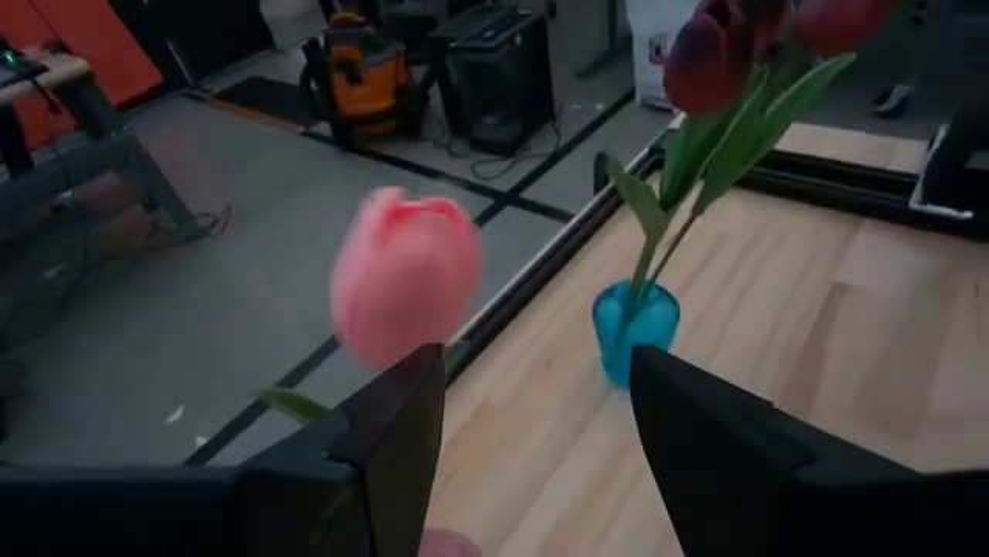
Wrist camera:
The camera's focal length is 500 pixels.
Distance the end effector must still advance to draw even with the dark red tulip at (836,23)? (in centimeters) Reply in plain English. 15.4 centimetres more.
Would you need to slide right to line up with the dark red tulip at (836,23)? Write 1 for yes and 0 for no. 1
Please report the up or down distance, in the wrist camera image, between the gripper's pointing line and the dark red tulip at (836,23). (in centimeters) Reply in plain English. Roughly 8.9 centimetres up.
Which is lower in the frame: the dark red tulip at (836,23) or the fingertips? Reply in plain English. The fingertips are lower in the frame.
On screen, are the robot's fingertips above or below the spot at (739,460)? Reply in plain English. The robot's fingertips appear above the spot at (739,460) in the 2D image.
